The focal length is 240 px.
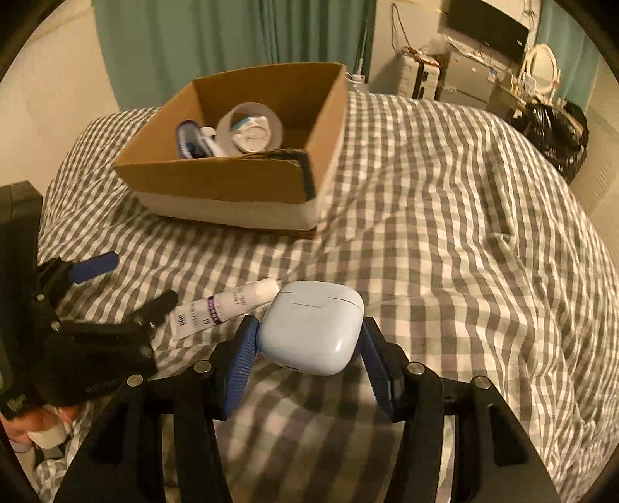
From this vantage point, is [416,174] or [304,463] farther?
[416,174]

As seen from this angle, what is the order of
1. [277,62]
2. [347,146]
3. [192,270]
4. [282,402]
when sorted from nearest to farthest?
[282,402], [192,270], [347,146], [277,62]

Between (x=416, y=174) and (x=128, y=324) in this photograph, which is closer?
(x=128, y=324)

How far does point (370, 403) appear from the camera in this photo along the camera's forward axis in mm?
103

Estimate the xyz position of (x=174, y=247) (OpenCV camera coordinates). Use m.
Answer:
(-0.155, -0.014, 0.243)

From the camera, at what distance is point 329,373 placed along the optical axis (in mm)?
94

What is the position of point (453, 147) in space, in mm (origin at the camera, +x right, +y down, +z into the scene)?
(176, -138, 229)

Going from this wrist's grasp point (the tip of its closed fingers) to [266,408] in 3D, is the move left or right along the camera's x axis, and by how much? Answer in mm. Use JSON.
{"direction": "left", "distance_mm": 23}

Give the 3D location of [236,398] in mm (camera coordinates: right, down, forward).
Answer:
(-26, 49, 72)

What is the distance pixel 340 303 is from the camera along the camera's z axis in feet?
0.361

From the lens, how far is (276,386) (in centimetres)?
12.4

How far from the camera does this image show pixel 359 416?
0.316ft

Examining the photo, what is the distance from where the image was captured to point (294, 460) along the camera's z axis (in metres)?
0.079

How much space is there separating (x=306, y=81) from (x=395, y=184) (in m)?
0.174

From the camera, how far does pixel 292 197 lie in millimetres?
178

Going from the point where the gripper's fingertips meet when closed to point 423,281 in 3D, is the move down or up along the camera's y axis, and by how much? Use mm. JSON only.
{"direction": "up", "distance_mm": 21}

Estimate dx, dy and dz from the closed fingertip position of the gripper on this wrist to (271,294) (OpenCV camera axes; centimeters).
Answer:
(-3.3, -0.7, 7.3)

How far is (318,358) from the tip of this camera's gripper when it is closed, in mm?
36

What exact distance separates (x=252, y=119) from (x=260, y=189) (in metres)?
0.154

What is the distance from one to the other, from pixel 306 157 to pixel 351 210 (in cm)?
10.2

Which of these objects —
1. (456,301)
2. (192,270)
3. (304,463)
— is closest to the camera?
(304,463)

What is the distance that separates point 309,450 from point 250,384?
0.187 ft

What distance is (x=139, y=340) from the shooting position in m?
0.110

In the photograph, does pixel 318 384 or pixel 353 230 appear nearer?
pixel 318 384

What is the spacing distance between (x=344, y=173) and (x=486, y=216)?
0.580 feet

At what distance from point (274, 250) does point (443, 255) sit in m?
0.159

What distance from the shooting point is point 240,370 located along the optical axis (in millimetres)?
80
